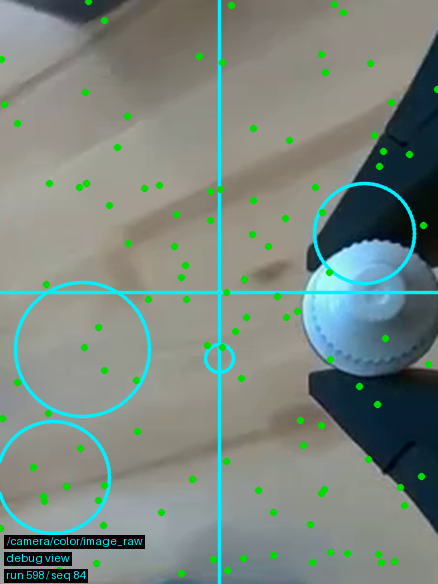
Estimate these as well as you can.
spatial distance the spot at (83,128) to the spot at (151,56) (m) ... 0.051
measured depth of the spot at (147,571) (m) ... 0.314
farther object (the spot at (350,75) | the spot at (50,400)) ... spot at (50,400)
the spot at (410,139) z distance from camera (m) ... 0.070
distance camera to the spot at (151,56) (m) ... 0.310
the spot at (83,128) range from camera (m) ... 0.330
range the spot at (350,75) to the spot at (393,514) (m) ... 0.185
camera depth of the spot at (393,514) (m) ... 0.254
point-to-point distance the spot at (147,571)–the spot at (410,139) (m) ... 0.300
